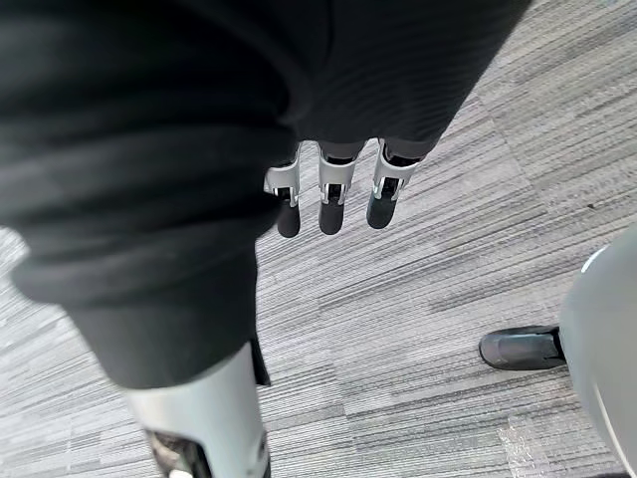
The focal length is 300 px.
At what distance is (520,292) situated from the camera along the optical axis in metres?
0.507

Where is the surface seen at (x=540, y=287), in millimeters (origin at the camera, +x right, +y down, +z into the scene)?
(379, 58, 495)

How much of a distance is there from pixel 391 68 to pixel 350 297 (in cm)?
59.5

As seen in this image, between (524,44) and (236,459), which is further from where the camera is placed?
(524,44)

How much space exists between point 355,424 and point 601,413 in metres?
0.484

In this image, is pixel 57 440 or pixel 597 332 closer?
pixel 597 332

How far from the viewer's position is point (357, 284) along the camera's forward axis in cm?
64.0

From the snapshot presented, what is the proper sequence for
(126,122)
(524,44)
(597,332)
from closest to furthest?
1. (126,122)
2. (597,332)
3. (524,44)

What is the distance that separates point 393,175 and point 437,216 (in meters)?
0.494

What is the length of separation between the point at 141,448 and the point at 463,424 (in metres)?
0.839

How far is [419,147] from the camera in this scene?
0.115m

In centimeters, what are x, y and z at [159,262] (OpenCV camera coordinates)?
(-2.6, 0.2, 5.1)

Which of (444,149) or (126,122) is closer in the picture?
(126,122)

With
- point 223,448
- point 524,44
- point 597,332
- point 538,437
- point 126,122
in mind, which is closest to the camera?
point 126,122

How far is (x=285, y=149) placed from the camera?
64 mm

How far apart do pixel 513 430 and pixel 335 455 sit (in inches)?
12.65

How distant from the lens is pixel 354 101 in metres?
0.075

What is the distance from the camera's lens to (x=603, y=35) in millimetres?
515

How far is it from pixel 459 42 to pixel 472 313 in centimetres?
55.5

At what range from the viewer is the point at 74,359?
1.084m

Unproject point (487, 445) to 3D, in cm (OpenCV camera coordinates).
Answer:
(28.7, 31.6, 48.9)

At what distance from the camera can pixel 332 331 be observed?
647 millimetres

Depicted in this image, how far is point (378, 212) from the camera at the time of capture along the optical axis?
174 mm
